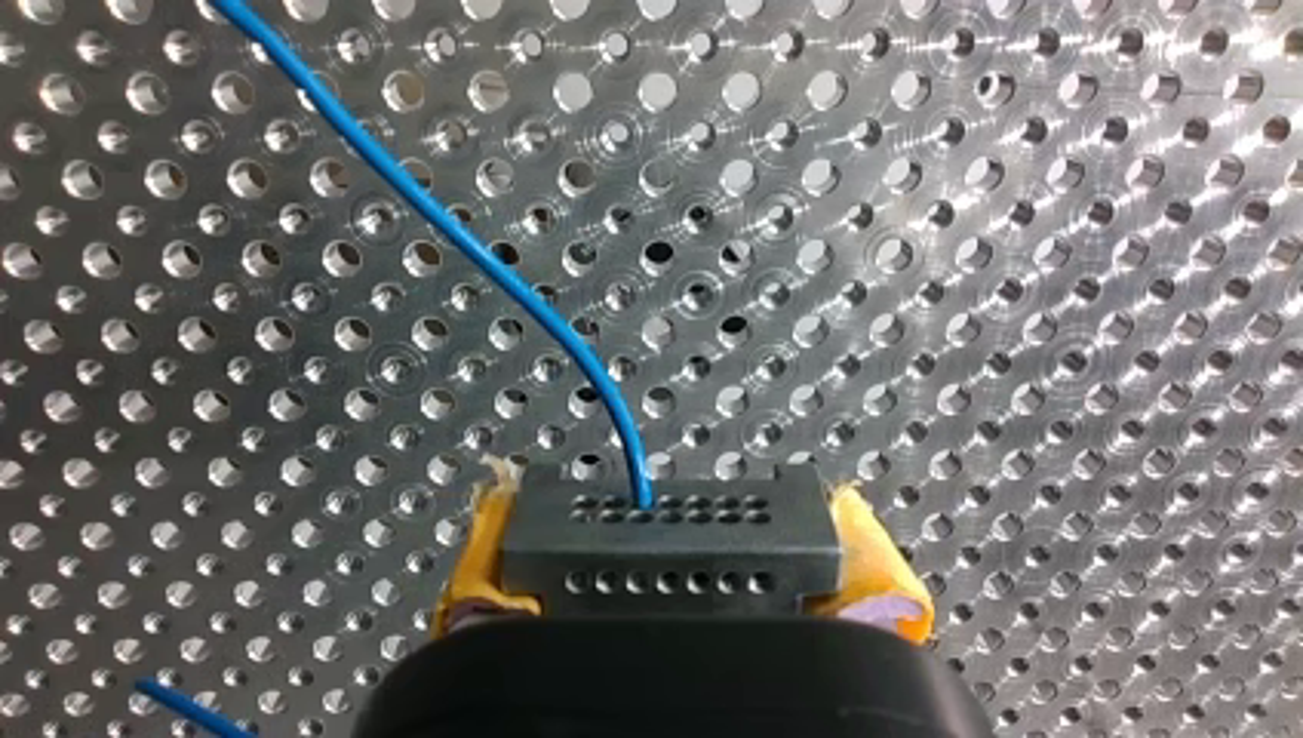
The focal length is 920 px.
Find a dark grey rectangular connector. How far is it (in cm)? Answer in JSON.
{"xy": [729, 551], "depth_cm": 11.6}
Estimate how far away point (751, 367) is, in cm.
24.8
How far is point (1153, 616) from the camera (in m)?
0.283
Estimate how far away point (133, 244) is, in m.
0.232
